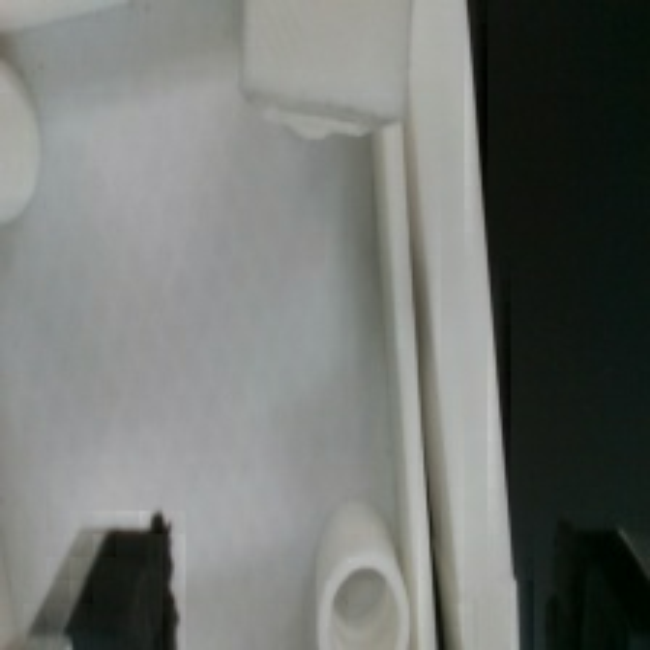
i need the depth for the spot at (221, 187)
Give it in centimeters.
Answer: 17.0
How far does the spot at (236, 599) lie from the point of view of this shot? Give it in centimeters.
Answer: 18.7
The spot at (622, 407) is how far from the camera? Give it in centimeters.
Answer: 19.4
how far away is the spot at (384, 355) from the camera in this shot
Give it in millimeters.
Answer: 182
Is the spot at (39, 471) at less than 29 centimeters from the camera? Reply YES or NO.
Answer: YES
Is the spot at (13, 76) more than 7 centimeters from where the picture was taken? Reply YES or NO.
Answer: YES
